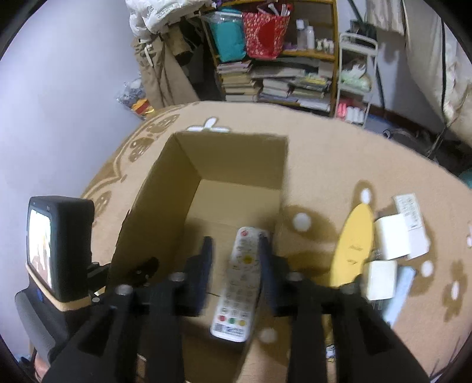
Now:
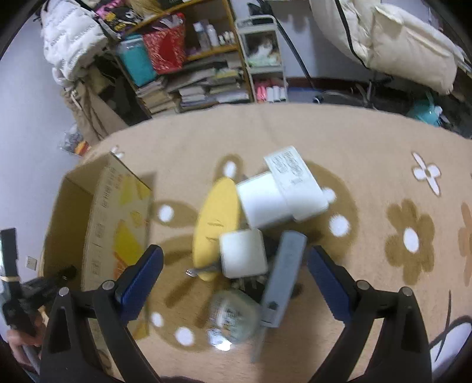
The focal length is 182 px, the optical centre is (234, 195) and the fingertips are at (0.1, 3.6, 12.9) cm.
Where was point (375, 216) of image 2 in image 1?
[444, 266]
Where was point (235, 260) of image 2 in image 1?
[378, 285]
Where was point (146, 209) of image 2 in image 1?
[277, 211]
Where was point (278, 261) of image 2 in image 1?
[398, 290]
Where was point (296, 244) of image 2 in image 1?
[409, 278]
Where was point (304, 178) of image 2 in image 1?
[418, 225]
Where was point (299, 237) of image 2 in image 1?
[413, 273]
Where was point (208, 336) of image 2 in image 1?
[325, 351]
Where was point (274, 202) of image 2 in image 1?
[404, 240]
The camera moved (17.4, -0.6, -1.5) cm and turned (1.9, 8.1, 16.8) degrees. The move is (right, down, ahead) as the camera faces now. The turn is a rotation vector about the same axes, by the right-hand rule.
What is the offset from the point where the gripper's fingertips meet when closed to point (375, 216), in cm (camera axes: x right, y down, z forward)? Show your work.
Same point in image 1: (444, 266)
Lens distortion: too large to triangulate
Estimated depth: about 18.7 cm
Right of the camera: about 18.6 cm
Down from the camera: about 2.7 cm
From the fingertips = (right, down, depth) - fingertips = (18.6, 2.7, 18.7) - (0.1, 3.6, 12.9) = (18.5, -0.9, 5.8) cm
If I closed now, would that point be between the fingertips? no
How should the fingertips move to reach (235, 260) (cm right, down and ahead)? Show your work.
Same point in image 1: (378, 285)
Lens distortion: too large to triangulate
Estimated depth: about 18.6 cm
Right of the camera: about 0.1 cm
Down from the camera: about 6.9 cm
From the fingertips = (right, down, depth) - fingertips = (0.1, 6.9, 18.6) - (0.1, 3.6, 12.9) = (0.0, 3.3, 5.7) cm
If I closed now, would that point be between the fingertips? no
